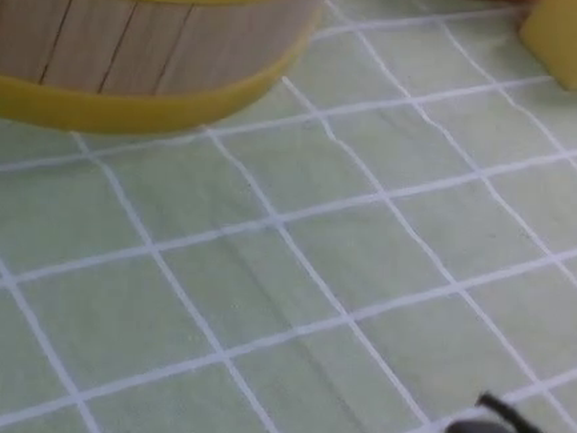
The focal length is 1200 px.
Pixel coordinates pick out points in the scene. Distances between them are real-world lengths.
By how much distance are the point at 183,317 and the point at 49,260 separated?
4.0 cm

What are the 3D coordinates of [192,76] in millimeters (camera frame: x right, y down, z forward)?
(-29, -43, 370)

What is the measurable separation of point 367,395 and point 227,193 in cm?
7.7

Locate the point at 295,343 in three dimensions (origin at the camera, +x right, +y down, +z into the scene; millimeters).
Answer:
(2, 35, 341)

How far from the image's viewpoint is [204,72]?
14.66 inches

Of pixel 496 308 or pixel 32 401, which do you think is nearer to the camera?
pixel 32 401

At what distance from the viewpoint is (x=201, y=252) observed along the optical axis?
0.350m

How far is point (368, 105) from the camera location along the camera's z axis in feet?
1.447

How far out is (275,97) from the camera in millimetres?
421

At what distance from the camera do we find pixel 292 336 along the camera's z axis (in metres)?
0.342

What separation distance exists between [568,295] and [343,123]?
9.2 centimetres

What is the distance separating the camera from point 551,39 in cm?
51.0

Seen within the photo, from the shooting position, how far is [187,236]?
1.156 ft

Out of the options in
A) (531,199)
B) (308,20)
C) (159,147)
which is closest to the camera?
(159,147)

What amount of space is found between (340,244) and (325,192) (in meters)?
0.023

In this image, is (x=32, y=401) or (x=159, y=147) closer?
(x=32, y=401)

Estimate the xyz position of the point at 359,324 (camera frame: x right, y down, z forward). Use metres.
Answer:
(0.020, 0.031, 0.357)

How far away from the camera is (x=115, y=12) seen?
1.105 ft

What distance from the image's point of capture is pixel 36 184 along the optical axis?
34.0cm

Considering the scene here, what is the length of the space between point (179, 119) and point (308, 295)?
71 millimetres

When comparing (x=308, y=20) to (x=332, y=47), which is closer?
(x=308, y=20)

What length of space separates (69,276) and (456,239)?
5.54 inches

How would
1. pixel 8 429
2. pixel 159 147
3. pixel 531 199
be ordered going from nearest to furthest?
pixel 8 429, pixel 159 147, pixel 531 199
